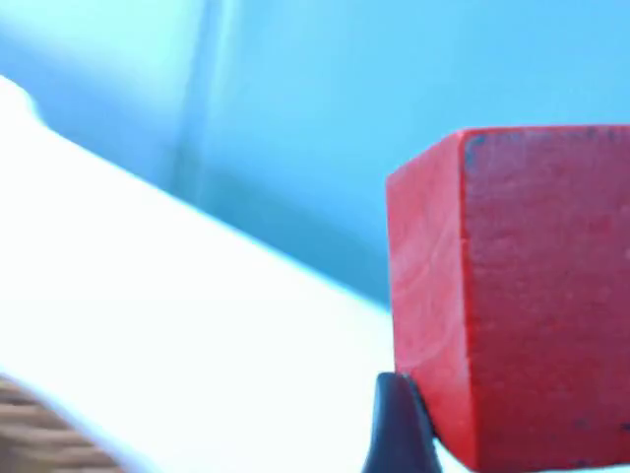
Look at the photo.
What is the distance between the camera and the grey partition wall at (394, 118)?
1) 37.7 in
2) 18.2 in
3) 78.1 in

2) 18.2 in

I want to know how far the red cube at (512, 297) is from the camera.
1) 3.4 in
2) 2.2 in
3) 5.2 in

1) 3.4 in

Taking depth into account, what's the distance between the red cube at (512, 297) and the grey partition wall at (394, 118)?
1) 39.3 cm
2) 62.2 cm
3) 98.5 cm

1) 39.3 cm

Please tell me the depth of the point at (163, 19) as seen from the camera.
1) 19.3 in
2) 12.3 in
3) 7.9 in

1) 19.3 in

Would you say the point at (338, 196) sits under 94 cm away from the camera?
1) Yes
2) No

1) Yes

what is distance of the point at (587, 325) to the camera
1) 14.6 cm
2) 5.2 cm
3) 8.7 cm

3) 8.7 cm

